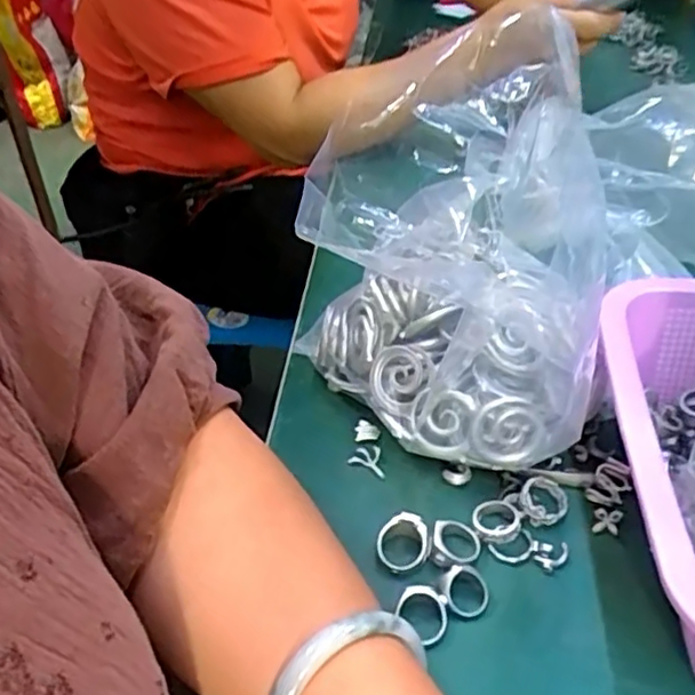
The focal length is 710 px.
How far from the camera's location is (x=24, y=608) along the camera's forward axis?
189 mm

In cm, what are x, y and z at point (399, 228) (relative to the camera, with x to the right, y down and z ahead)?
(2.4, -5.4, 32.3)

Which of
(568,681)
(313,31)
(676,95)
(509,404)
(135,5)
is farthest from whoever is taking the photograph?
(313,31)

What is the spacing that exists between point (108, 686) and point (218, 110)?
1.931 feet

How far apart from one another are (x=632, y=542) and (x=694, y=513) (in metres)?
0.063

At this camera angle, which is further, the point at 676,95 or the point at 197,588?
the point at 676,95

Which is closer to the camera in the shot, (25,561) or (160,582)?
(25,561)

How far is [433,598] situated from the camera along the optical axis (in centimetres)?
32.0

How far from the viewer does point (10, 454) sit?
21.1cm

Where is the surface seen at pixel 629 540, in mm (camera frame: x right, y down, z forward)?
(139, 95, 352)

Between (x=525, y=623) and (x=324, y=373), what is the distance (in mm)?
183

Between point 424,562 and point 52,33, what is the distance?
107.91 inches

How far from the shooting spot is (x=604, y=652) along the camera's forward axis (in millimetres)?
306

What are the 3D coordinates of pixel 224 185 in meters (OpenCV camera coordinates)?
(-0.140, -0.185, 0.813)

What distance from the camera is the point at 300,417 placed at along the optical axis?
43.2 centimetres

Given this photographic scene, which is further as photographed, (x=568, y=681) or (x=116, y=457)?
(x=568, y=681)

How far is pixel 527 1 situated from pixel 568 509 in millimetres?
519

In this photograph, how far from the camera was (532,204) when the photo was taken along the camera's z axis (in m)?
0.502

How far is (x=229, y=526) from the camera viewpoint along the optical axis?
285 millimetres

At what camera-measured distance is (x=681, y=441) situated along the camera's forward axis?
385 mm

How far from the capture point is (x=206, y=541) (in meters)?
0.281

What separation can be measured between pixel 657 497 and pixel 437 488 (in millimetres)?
127

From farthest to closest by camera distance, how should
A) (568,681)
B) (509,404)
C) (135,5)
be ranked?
(135,5)
(509,404)
(568,681)
